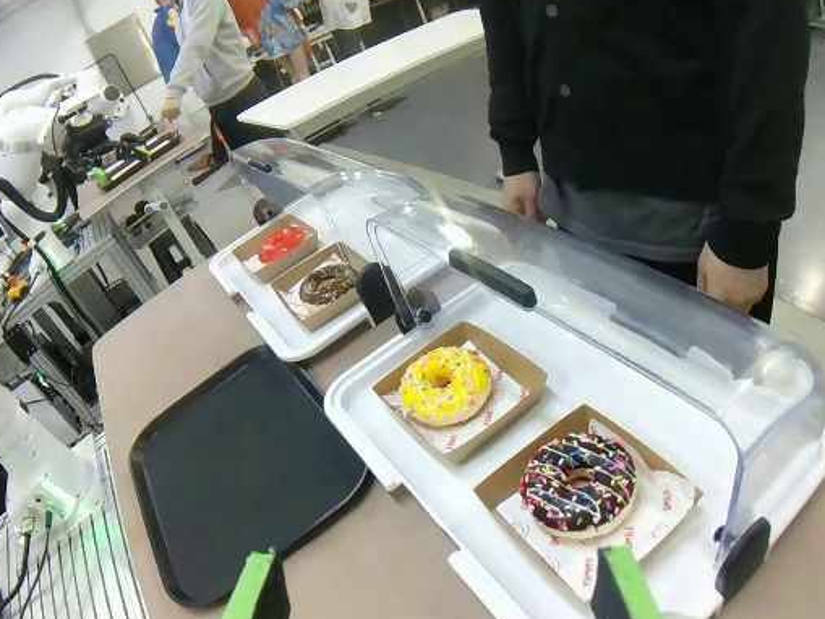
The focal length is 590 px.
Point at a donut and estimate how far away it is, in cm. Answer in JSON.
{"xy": [576, 490], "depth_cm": 43.5}
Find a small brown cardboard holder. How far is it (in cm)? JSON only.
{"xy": [516, 392], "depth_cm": 57.3}
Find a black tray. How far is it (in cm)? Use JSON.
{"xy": [242, 467], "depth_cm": 65.6}
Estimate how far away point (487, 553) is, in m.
0.468
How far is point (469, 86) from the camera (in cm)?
403.0
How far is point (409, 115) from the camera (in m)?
3.975
